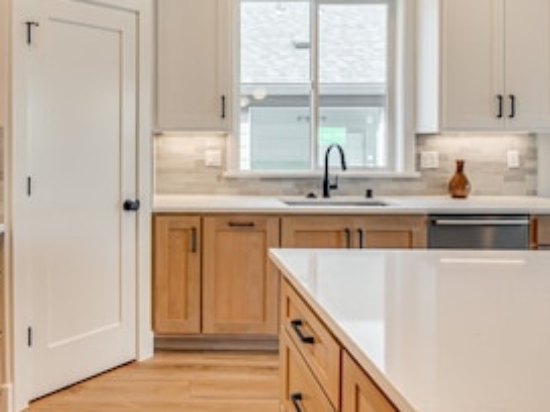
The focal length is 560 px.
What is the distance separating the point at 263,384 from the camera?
124 inches

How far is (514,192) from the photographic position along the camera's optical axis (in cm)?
435

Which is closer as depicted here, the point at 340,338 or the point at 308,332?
the point at 340,338

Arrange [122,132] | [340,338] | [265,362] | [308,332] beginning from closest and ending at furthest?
[340,338] < [308,332] < [122,132] < [265,362]

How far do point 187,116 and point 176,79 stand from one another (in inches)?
9.6

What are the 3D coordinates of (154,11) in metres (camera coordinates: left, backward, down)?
(0.77, -3.40, -1.25)

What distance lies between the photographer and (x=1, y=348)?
96.1 inches

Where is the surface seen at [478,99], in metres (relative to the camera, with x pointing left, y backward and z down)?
(-1.25, -3.91, -0.71)

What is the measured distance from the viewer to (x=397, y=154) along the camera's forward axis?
13.9ft

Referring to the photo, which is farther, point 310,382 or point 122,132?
point 122,132

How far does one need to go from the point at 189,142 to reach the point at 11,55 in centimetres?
165

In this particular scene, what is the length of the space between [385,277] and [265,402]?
151cm

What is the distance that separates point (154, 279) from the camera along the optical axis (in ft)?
11.0

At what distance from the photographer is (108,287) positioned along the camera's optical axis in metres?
2.99

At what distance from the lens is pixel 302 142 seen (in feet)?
13.6

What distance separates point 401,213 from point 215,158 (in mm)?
1215

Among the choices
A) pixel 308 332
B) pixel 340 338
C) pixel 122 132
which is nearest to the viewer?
pixel 340 338

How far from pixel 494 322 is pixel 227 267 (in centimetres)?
221

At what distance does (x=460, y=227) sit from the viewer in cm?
363

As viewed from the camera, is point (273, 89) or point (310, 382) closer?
point (310, 382)

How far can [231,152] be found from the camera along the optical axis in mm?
3919

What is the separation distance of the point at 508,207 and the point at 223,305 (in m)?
1.81

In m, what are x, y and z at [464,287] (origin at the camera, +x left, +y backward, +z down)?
(-0.46, -1.62, 0.20)
